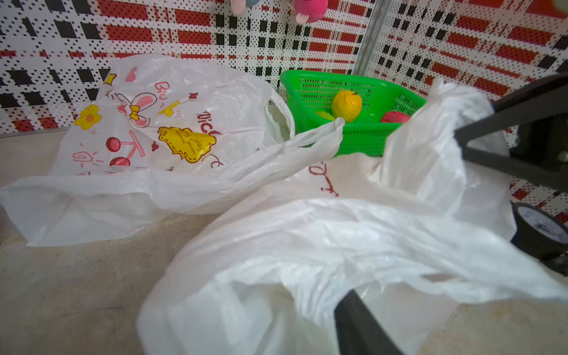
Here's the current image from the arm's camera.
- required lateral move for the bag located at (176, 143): left
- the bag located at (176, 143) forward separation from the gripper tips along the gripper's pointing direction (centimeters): 23.2
